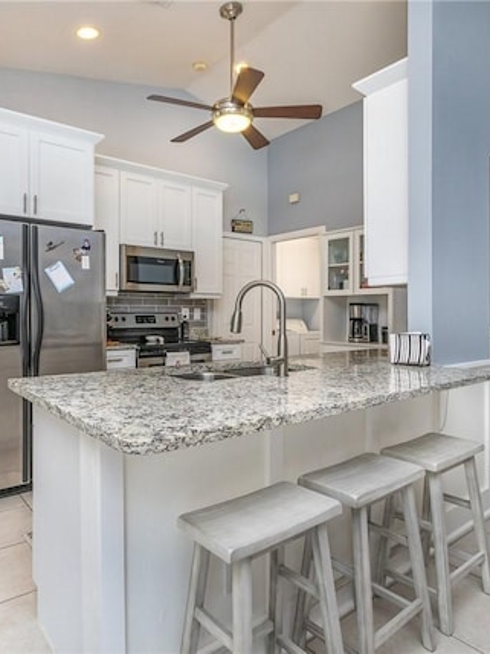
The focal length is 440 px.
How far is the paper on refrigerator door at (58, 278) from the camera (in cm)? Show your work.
Opposite edges: (51, 264), (67, 289)
Actual span: about 19.4 cm
Apparent span = sqrt((67 - 51)^2 + (289 - 264)^2) = 30 px
Distance from the camera = focal length * actual span / apparent span = 440 * 19.4 / 30 = 284.5 cm
